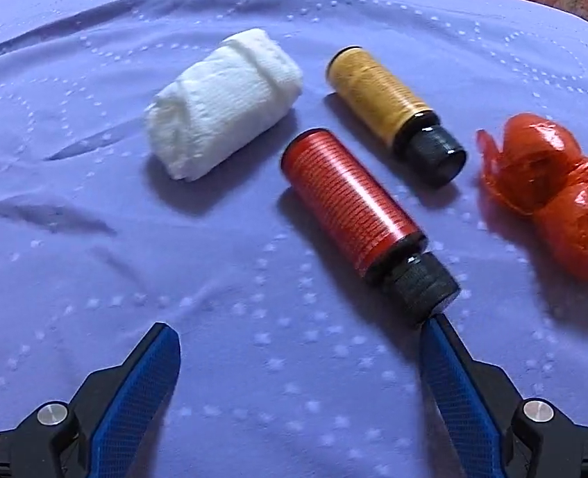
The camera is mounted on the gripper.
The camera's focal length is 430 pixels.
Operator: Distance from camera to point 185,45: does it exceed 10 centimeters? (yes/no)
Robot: yes
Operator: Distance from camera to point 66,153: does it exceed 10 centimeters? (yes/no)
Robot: yes
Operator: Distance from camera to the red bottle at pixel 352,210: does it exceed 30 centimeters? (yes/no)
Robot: no
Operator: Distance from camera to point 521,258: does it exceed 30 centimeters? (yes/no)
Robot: no
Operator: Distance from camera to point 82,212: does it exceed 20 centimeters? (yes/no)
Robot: no
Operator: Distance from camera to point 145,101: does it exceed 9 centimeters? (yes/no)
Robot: yes
